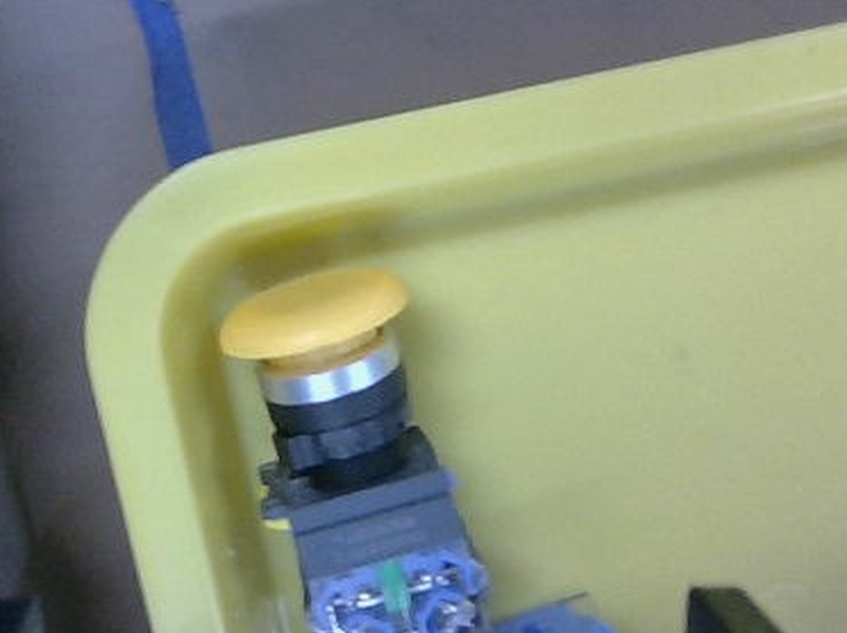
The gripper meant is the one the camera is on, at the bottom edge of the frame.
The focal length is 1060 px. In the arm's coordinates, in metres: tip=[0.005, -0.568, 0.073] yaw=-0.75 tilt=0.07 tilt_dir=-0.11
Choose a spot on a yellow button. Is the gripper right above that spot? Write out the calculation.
Yellow button: pixel (316, 311)
Where the gripper would land: (326, 515)
Gap right in the image ≈ 0.000 m
Gap up in the image ≈ 0.040 m
Image right, in the arm's axes = (cos(yaw), sin(yaw)) = (cos(-0.75), sin(-0.75)) = (0.732, -0.682)
Image up, in the arm's axes = (-sin(yaw), cos(yaw)) = (0.682, 0.732)
Move = gap right × image right + gap up × image up = 0.000 × (0.732, -0.682) + 0.040 × (0.682, 0.732) = (0.027, 0.029) m
Target = tip + move = (0.005, -0.568) + (0.027, 0.029) = (0.032, -0.539) m
Distance to move = √(0.027² + 0.029²) = 0.040 m
Lined up (within 0.02 m)? 0.040 ≥ 0.02, so no
